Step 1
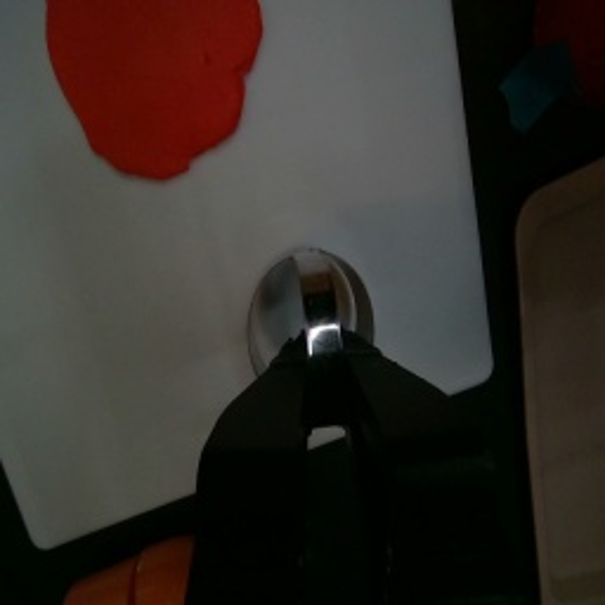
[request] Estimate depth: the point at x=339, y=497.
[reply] 239 millimeters.
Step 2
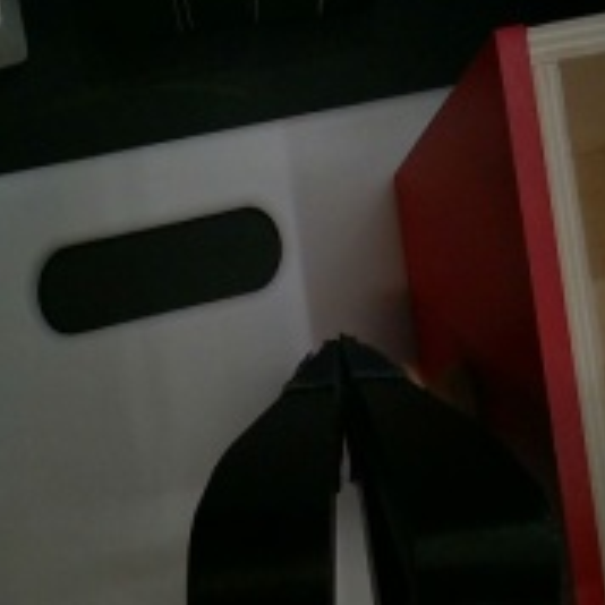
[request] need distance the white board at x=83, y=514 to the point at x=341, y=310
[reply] 109 millimeters.
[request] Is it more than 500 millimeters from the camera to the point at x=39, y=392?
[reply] No.
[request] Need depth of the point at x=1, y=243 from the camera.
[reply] 194 millimeters.
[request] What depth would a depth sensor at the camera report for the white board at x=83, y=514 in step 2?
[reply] 190 millimeters.
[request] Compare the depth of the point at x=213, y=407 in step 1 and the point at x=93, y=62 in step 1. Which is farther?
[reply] The point at x=213, y=407 in step 1.
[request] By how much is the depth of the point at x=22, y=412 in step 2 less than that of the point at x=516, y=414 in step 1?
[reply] 54 millimeters.
